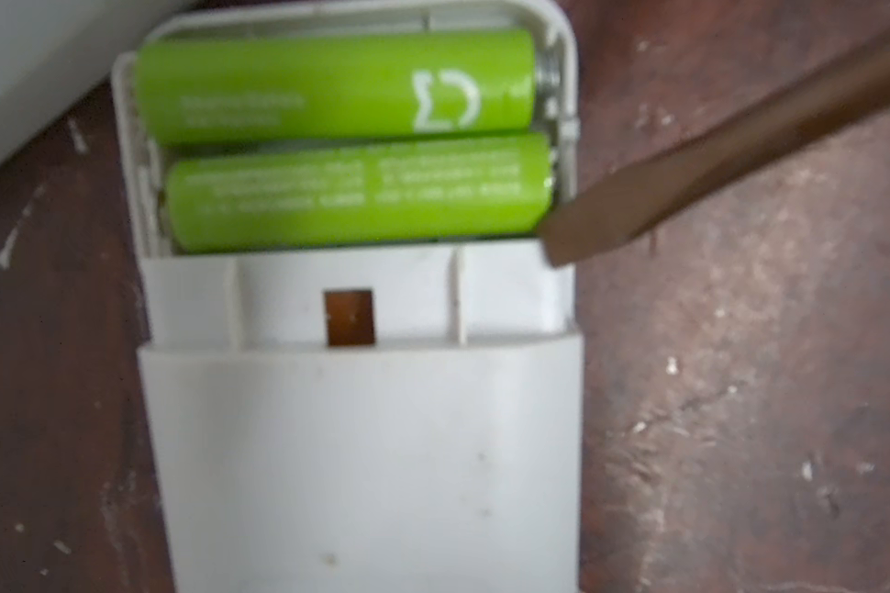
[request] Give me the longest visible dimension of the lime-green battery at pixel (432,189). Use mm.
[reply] 42mm
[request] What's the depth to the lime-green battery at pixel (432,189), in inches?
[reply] 2.6in
